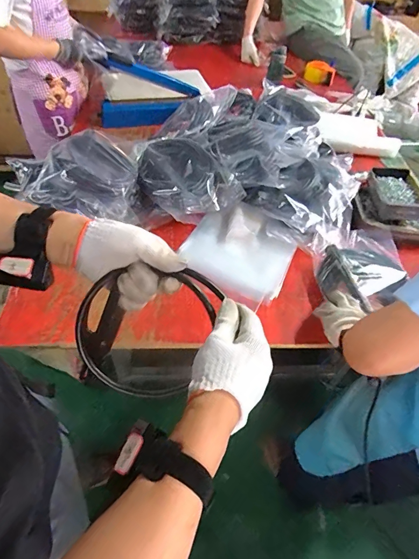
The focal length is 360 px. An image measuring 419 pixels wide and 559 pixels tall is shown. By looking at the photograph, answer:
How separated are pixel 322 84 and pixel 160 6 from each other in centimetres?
95.5

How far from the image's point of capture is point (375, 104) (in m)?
1.53

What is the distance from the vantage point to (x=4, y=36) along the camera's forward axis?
109.8 cm

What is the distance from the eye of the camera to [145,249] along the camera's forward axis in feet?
1.42

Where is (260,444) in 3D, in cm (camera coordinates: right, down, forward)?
(21.6, 69.2, 153.2)

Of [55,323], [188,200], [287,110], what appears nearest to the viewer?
[55,323]

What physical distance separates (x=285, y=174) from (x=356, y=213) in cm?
23.5

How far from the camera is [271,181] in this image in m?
0.96

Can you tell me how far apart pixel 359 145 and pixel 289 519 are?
1.45m

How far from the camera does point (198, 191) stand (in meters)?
0.97

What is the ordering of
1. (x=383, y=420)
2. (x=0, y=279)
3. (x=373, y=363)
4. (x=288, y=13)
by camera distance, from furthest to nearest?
(x=288, y=13) > (x=383, y=420) > (x=373, y=363) > (x=0, y=279)

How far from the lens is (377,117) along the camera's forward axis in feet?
5.09

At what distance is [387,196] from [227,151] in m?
0.48

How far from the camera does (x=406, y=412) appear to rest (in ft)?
2.09

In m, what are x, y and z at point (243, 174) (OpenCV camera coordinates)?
(0.094, -0.289, 1.000)

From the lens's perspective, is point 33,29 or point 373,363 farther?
point 33,29

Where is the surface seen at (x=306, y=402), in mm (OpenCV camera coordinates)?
(402, 507, 1506)

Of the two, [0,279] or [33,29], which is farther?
[33,29]

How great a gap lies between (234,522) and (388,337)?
1.25m

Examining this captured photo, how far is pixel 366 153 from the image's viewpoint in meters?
1.38

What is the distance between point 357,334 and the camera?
1.750 ft

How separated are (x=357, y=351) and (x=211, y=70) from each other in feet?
6.26

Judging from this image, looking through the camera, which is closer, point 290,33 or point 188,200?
point 188,200
